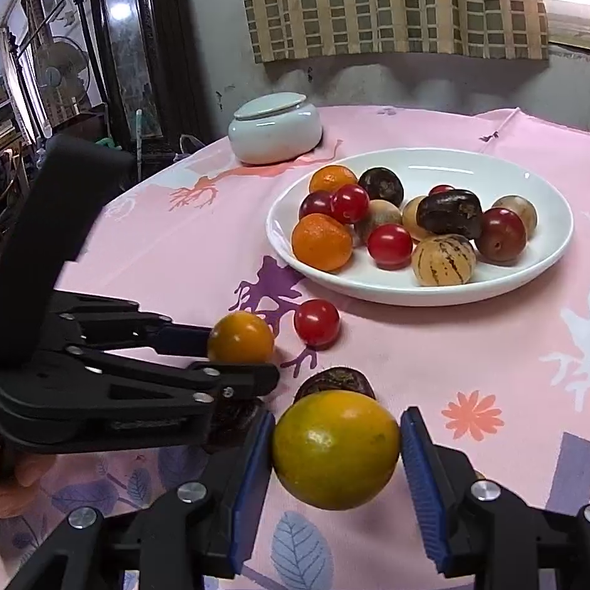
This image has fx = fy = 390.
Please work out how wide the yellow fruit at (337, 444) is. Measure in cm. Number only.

3.8

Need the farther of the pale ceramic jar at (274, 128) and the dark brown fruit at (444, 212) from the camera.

pale ceramic jar

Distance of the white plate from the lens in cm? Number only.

34.9

